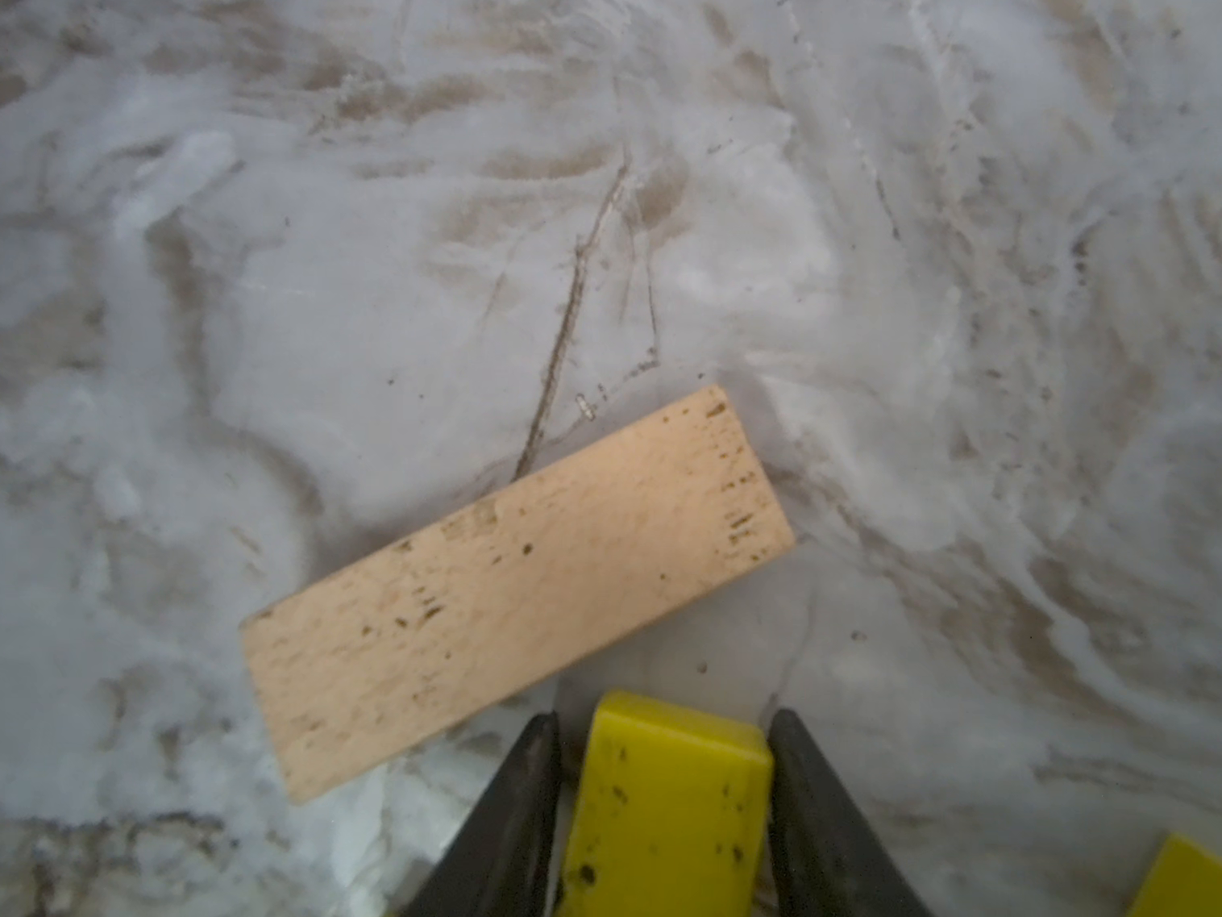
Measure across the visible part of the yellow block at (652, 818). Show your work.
Real size ≈ 2.8 cm
Edges: (576, 804), (762, 840)
Size in the image = √((762 - 576)² + (840 - 804)²) = 189 px
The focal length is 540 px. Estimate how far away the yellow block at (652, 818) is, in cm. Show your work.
Depth = focal length × real size / size in the image = 540 × 2.8 / 189 = 8.0 cm
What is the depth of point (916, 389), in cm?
10.6
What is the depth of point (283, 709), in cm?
8.8
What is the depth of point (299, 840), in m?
0.098
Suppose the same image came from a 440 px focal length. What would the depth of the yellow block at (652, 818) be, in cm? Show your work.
Depth = focal length × real size / size in the image = 440 × 2.8 / 189 = 6.5 cm
